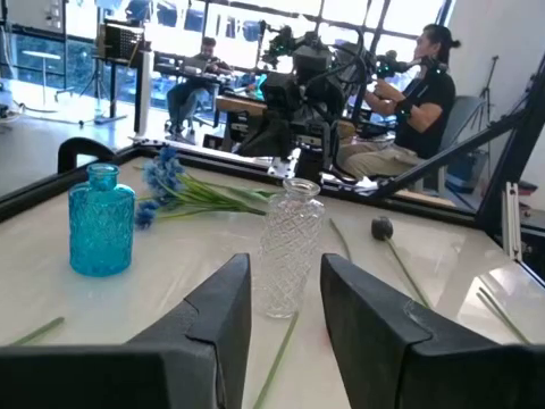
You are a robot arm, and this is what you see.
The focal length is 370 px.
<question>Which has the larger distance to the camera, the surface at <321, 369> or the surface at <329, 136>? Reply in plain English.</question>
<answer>My answer is the surface at <329, 136>.</answer>
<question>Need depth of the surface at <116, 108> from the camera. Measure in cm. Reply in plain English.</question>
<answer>The depth is 409 centimetres.</answer>
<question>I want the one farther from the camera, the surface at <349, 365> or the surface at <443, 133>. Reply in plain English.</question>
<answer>The surface at <443, 133> is farther.</answer>
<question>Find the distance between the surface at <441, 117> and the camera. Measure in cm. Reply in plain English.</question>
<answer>Looks like 221 centimetres.</answer>
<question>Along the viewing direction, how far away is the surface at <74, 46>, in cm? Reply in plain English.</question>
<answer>Its depth is about 383 centimetres.</answer>
